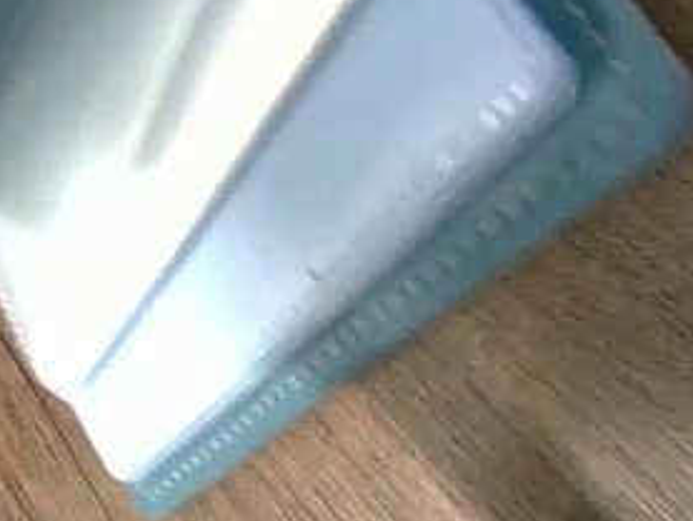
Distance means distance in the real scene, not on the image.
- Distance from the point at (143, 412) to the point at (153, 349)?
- 1.0 cm
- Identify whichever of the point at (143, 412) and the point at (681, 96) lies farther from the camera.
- The point at (143, 412)
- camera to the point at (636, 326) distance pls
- 9.5 cm
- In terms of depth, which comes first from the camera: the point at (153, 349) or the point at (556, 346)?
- The point at (556, 346)
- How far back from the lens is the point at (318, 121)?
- 10.2 cm
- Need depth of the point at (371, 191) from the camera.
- 9.9 cm
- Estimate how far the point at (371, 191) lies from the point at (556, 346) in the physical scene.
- 2.4 cm
